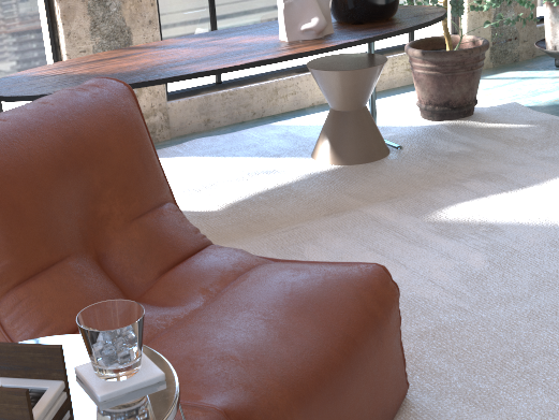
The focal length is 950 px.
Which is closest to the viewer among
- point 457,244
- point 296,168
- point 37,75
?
point 457,244

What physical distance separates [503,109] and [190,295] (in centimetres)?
281

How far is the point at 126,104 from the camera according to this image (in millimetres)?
2282

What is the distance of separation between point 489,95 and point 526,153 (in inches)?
38.1

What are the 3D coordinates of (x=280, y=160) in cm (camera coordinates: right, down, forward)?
(0, -21, 408)

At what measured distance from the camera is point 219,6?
15.0ft

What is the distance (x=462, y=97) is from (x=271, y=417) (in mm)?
2942

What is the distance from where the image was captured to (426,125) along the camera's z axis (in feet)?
14.5

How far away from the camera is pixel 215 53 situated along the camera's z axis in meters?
3.65

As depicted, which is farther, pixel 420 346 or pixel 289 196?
pixel 289 196

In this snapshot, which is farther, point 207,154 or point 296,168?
point 207,154

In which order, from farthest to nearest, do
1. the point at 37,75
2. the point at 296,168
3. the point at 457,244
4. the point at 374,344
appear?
1. the point at 296,168
2. the point at 37,75
3. the point at 457,244
4. the point at 374,344

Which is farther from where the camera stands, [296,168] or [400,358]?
[296,168]

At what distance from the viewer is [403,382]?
2234 mm

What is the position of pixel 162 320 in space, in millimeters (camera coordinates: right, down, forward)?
(-246, 233, 1989)

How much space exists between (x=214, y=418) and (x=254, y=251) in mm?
1525

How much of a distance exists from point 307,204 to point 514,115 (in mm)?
1392

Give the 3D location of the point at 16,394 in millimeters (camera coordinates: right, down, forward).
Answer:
(-308, 217, 1090)

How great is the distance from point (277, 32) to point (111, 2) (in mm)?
801

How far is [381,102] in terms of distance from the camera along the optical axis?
4.85 metres

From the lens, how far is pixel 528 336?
2.54 m

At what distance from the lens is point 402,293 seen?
9.24 feet

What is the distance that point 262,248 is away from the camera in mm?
3171
